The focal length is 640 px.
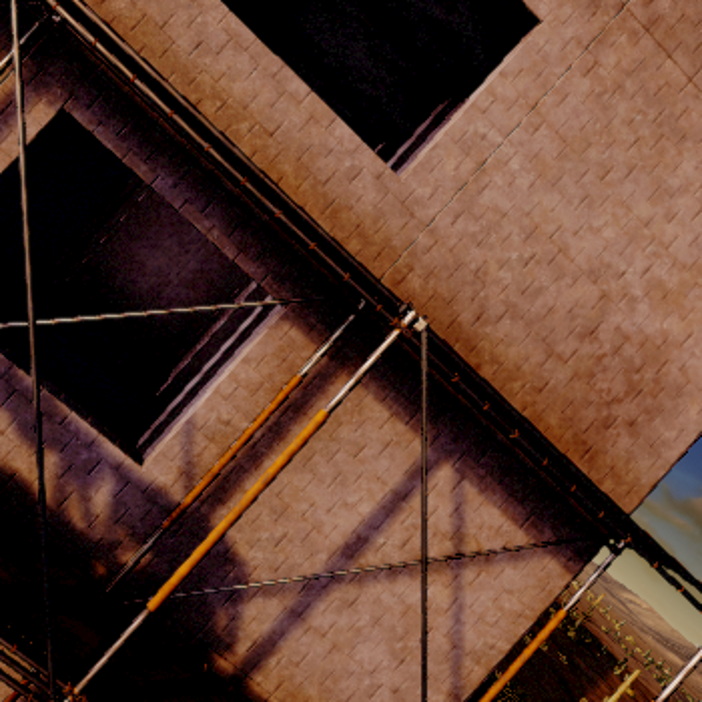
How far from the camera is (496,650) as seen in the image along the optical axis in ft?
25.1

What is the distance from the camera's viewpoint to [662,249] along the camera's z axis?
7405 millimetres

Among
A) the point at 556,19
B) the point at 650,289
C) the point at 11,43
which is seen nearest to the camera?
the point at 11,43

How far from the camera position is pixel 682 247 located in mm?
7457

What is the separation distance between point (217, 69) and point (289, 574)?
5.28m

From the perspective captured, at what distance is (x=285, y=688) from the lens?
23.5 feet

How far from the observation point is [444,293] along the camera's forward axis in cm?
692

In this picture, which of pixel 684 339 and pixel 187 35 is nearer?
pixel 187 35

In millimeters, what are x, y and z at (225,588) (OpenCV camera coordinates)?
(-1322, 2441, 6661)

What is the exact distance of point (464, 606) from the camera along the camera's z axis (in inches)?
295

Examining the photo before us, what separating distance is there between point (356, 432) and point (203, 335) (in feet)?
38.9

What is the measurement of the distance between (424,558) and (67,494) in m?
3.62

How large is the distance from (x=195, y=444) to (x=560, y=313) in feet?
13.7

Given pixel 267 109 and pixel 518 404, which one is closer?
pixel 267 109

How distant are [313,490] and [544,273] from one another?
11.2 ft

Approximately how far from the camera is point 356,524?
707 cm

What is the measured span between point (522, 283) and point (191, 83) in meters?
4.02

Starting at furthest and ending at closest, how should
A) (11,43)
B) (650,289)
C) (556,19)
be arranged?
(650,289) > (556,19) > (11,43)

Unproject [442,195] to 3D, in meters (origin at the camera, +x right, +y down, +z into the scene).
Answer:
(0.93, -1.64, 6.77)

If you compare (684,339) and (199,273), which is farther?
(199,273)

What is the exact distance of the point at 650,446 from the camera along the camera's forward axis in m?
7.72

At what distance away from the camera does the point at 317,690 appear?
7.25 m

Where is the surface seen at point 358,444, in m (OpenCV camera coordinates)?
(0.04, 0.98, 6.95)
